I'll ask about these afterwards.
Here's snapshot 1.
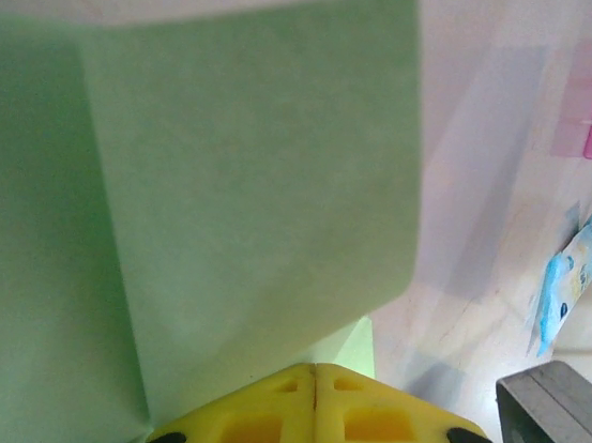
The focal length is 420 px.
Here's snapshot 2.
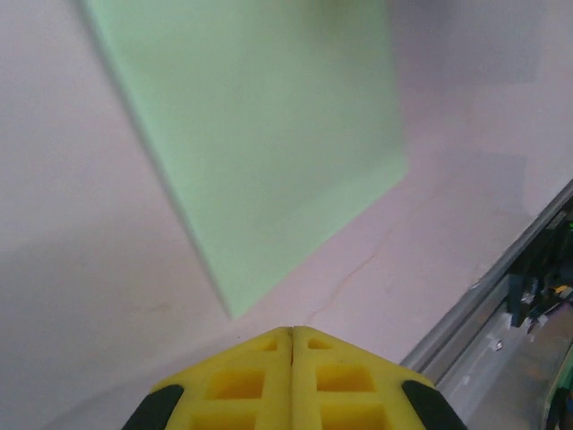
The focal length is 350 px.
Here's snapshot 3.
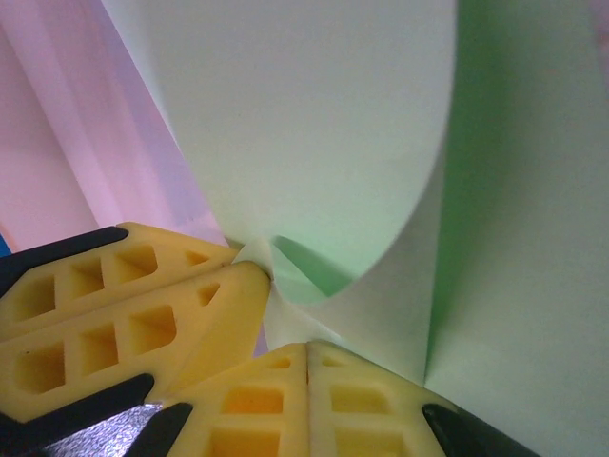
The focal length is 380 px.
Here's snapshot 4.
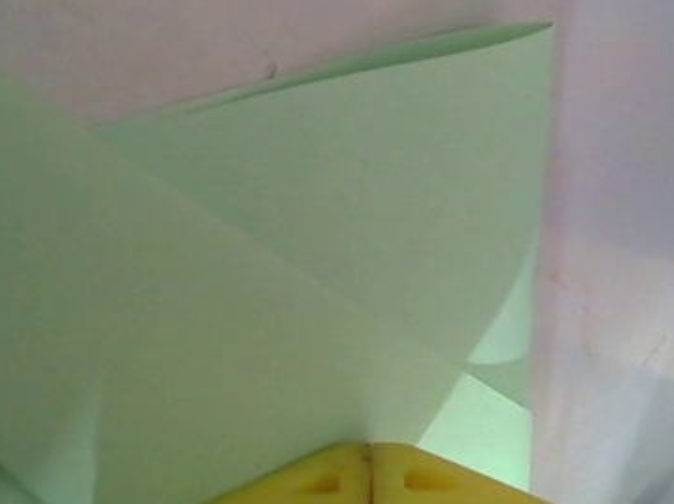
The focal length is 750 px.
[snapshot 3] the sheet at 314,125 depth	6.6 cm.
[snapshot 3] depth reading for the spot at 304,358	8.1 cm.
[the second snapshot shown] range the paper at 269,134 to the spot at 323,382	6.9 cm.
